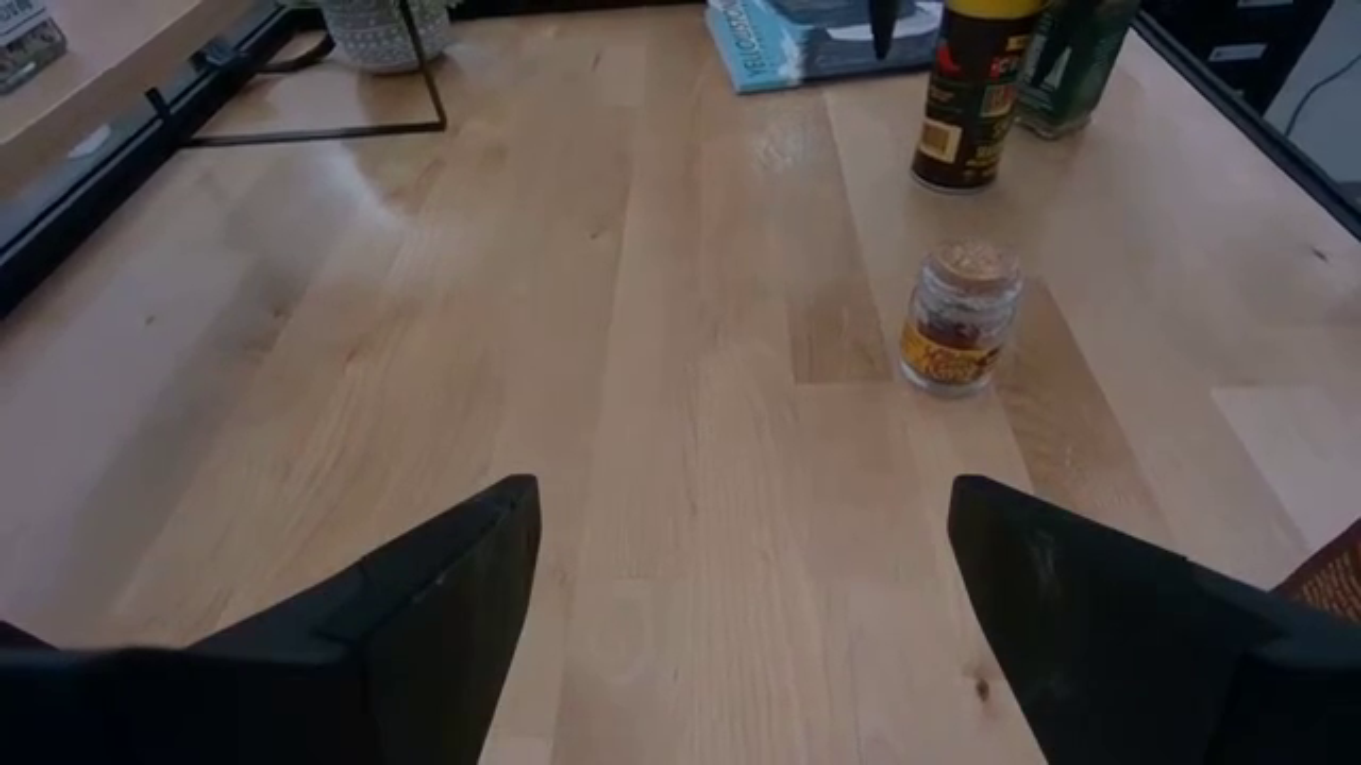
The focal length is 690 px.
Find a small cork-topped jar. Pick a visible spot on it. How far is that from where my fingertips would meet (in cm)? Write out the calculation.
Where the fingertips would meet: pixel (749, 510), depth ≈ 11.0 cm
Small cork-topped jar: pixel (958, 328), depth ≈ 26.5 cm
Forward = object depth − fingertip depth = 26.5 − 11.0 = 15.5 cm
Right of the fingertips ≈ 9.5 cm
Down from the fingertips ≈ -4.3 cm
Straight-line distance = √(forward² + right² + down²) = √(15.5² + 9.5² + (-4.3)²) = 18.7 cm
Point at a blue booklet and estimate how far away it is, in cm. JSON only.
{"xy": [792, 43], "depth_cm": 52.2}
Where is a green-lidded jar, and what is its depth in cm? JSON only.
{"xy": [1060, 81], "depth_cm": 40.6}
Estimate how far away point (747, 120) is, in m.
0.460
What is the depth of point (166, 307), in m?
0.366
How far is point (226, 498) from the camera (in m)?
0.276
